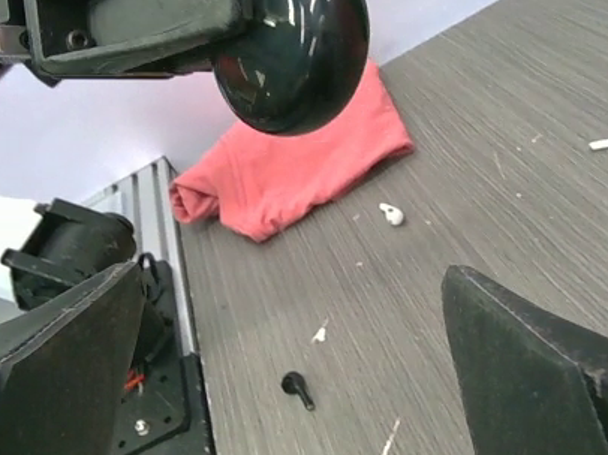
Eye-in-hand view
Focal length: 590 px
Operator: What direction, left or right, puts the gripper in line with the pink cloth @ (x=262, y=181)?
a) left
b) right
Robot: a) left
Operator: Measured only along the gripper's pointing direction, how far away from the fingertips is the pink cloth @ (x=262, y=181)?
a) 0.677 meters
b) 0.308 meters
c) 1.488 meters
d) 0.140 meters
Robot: b) 0.308 meters
